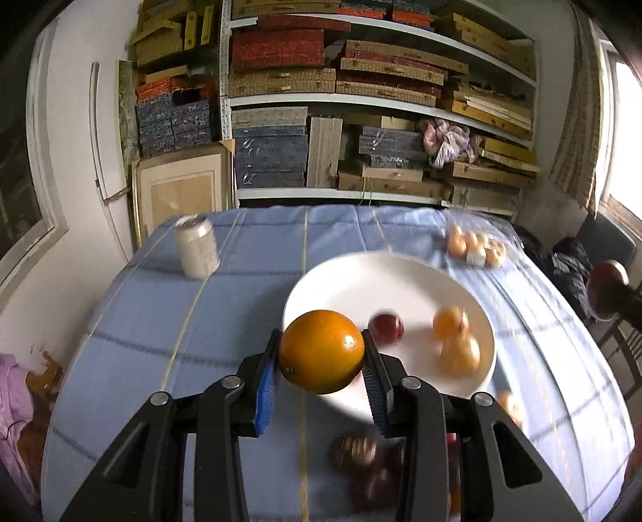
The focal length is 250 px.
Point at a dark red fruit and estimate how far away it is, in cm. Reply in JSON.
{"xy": [386, 328], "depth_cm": 24.9}
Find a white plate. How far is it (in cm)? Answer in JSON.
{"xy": [353, 277], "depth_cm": 35.0}
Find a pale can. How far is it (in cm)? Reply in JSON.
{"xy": [197, 247], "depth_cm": 33.1}
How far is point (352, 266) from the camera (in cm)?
35.5
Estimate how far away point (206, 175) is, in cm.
108.2
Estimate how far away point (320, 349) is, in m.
0.093
